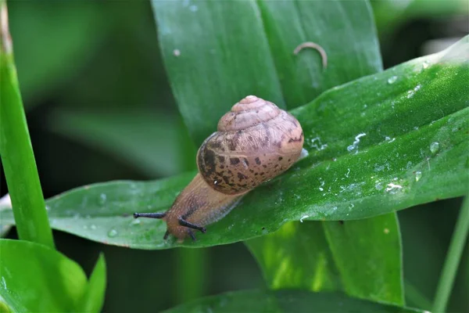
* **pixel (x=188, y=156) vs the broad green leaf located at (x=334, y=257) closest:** The broad green leaf located at (x=334, y=257).
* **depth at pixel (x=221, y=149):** 14.7 cm.
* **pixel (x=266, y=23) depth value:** 16.2 cm.
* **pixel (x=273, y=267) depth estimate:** 15.7 cm.
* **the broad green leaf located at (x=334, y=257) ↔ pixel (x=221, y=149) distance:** 2.9 cm.
